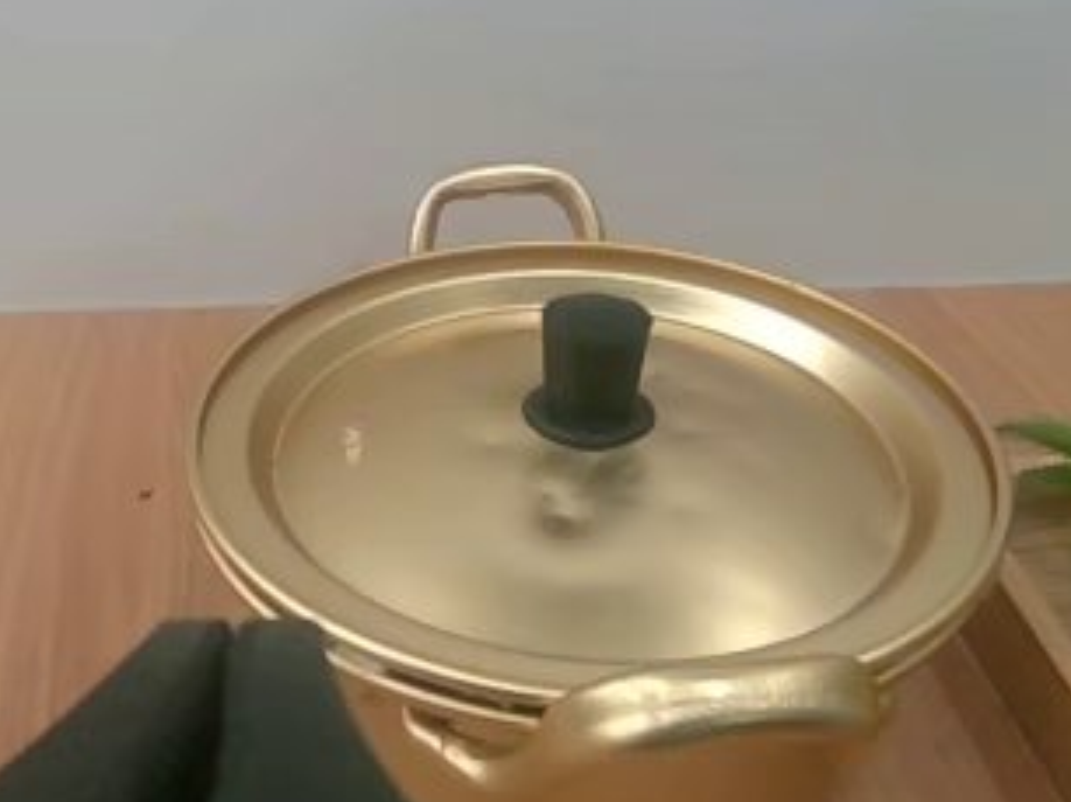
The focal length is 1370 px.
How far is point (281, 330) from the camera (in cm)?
32.5
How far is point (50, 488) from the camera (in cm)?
39.8
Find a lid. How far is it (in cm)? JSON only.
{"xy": [533, 467], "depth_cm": 27.5}
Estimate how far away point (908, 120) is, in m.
0.477
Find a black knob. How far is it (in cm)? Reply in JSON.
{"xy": [589, 404], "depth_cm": 28.1}
